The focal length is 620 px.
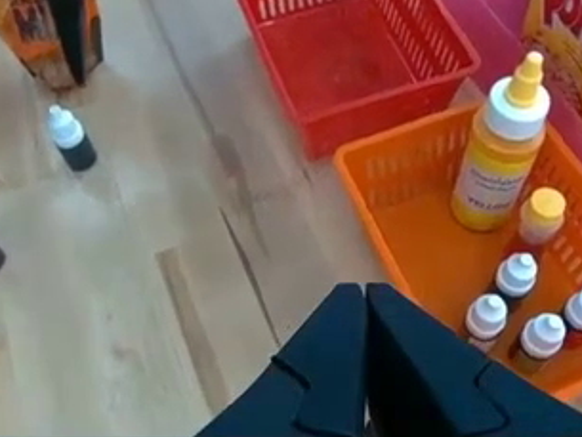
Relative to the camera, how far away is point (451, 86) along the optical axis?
34.4cm

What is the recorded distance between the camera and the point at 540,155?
0.318 m

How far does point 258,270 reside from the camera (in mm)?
350

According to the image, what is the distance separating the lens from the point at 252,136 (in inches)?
15.66

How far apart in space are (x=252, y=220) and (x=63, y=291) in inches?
4.43

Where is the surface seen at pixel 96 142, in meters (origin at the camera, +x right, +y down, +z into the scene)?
(-0.125, -0.049, 0.402)

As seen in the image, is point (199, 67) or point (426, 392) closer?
point (426, 392)

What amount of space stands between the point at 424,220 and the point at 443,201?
17 mm

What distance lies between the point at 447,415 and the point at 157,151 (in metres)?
0.352

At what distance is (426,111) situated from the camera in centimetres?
35.9

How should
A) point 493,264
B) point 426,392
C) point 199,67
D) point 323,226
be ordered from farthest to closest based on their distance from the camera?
point 199,67 → point 323,226 → point 493,264 → point 426,392

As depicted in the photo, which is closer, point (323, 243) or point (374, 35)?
point (323, 243)

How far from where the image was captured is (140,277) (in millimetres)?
352

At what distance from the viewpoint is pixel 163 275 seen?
0.351m

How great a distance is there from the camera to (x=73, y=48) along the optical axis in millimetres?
322

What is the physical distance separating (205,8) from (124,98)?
0.097 m

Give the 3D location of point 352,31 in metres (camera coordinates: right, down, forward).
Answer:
(0.043, -0.132, 0.435)

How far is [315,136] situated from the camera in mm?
346

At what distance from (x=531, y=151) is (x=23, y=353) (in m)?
0.278

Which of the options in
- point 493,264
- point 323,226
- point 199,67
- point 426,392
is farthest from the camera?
point 199,67

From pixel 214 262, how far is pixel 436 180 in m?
0.135

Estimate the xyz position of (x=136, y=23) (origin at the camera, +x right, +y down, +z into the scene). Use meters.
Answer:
(-0.113, -0.143, 0.456)

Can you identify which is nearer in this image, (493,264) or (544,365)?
(544,365)
